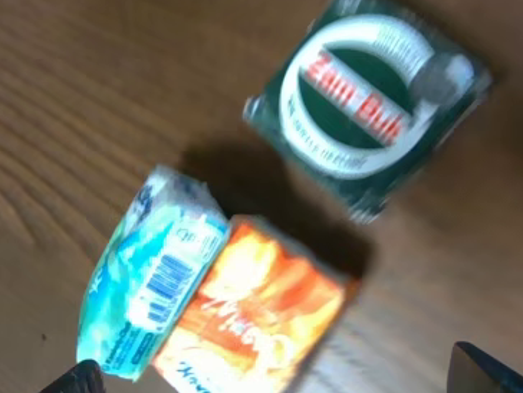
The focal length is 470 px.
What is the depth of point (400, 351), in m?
0.18
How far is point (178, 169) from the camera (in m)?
0.22
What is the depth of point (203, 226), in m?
0.17
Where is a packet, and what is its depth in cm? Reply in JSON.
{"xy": [377, 87], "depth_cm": 16.2}
